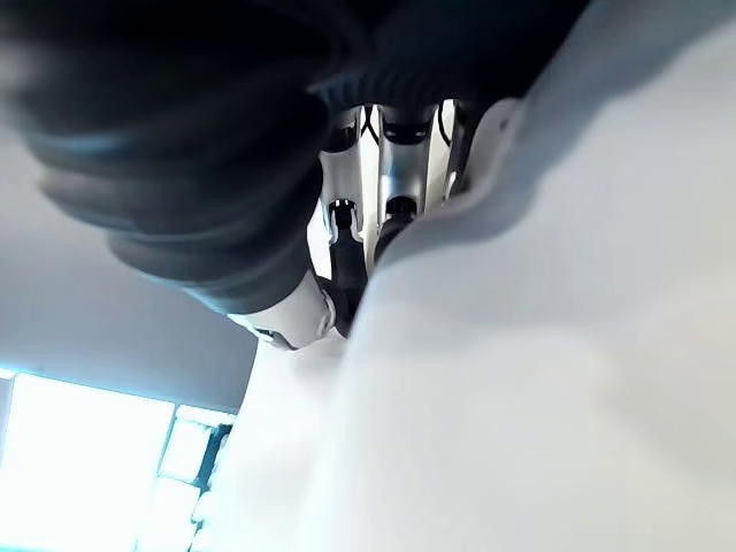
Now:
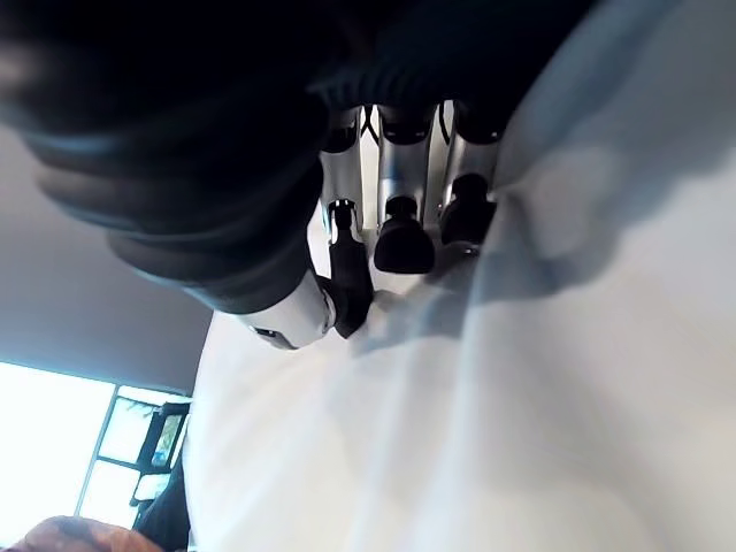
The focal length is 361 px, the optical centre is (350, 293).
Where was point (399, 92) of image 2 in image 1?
on the gripper
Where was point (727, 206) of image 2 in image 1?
out of view
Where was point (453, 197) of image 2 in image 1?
on the gripper
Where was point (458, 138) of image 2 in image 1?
on the gripper
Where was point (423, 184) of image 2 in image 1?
on the gripper
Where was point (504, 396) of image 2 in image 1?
out of view
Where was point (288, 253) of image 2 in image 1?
on the gripper
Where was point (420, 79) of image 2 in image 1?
on the gripper
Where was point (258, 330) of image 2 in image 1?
on the gripper
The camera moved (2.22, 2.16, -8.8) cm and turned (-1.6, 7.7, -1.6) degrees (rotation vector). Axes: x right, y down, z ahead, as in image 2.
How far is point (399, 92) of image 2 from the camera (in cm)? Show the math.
Match in image 1: it moves with the camera, so can't triangulate
Depth by eye ≈ 8.3 cm
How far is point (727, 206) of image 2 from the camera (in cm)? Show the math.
Match in image 1: out of view, so can't triangulate
Depth by eye ≈ 6.2 cm
